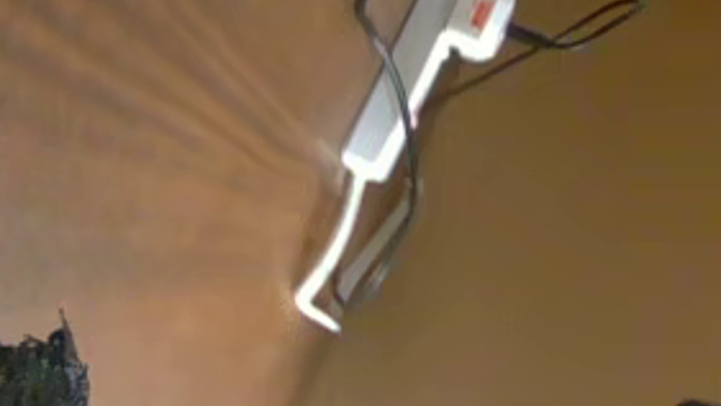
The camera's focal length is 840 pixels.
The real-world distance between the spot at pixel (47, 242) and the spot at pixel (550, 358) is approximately 72.5 cm.
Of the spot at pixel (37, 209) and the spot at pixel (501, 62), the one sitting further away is the spot at pixel (501, 62).
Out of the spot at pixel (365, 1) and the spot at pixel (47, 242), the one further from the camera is the spot at pixel (365, 1).
